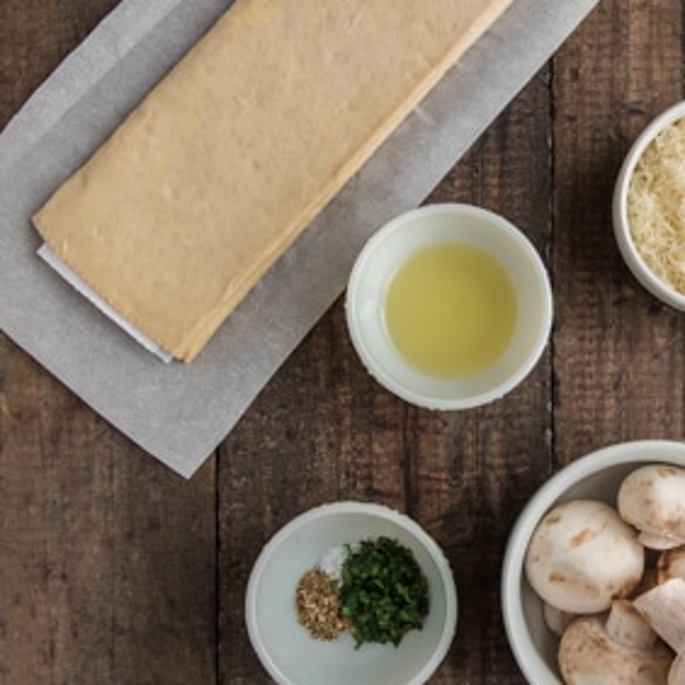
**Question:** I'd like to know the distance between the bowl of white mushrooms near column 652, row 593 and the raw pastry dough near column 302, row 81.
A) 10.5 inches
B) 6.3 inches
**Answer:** A

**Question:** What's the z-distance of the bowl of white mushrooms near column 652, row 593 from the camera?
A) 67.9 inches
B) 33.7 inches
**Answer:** B

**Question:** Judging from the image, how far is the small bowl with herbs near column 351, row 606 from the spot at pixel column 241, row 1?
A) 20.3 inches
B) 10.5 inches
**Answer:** B

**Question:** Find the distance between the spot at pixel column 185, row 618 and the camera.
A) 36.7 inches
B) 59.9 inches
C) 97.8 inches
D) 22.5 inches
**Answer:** A

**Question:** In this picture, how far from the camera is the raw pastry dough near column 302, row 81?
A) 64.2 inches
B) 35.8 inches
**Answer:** B

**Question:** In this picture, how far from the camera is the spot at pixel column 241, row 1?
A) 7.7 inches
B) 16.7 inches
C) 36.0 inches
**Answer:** C

